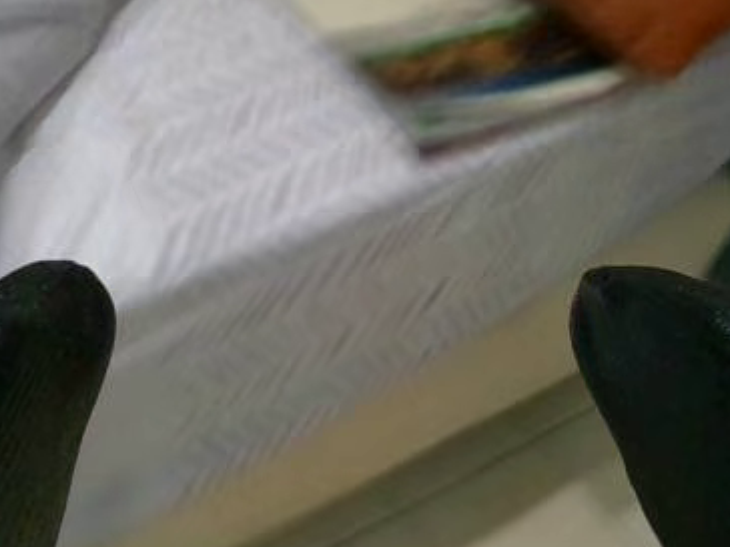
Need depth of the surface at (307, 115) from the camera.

54.0 centimetres.

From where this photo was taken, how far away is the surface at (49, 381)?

7.8 centimetres.

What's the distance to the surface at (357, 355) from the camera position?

58.3 centimetres.

